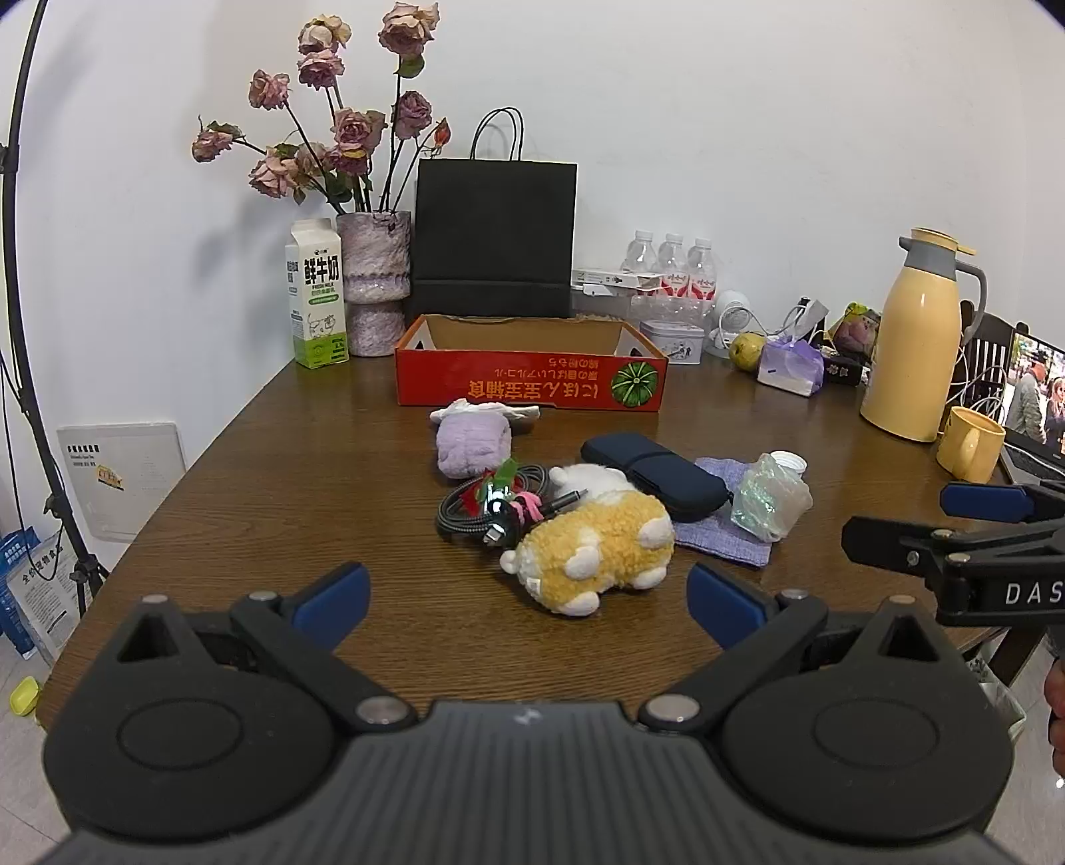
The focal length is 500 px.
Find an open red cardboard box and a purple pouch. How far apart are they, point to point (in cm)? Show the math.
Open red cardboard box: pixel (532, 390), depth ≈ 58.5 cm
Purple pouch: pixel (721, 532), depth ≈ 36.6 cm
Gap across the image ≈ 19.9 cm
Depth gap = 58.5 - 36.6 = 21.9 cm
Distance = sqrt(gap across the image^2 + depth gap^2) = sqrt(19.9^2 + 21.9^2) = 29.6 cm
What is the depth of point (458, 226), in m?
0.720
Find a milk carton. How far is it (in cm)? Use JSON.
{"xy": [317, 296], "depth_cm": 68.5}
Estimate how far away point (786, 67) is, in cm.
72.0
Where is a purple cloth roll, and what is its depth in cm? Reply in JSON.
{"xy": [472, 442], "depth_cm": 40.1}
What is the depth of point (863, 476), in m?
0.473
